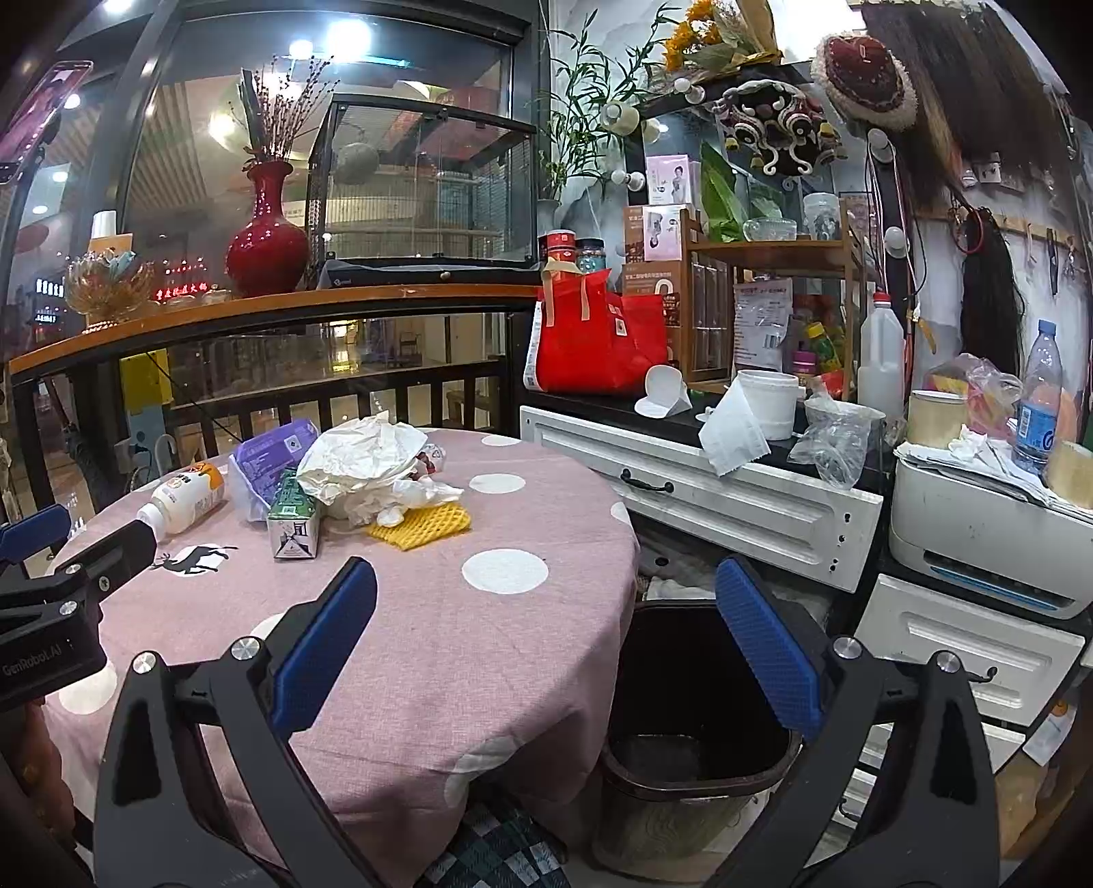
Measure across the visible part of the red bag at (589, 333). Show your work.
True size ≈ 30.1 cm
Edge pixels: (536, 324), (666, 347)
Size in pixels = √((666 - 536)² + (347 - 324)²) = 132 px
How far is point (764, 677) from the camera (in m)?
0.08
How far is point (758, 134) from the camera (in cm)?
63.4
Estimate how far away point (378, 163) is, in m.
0.92
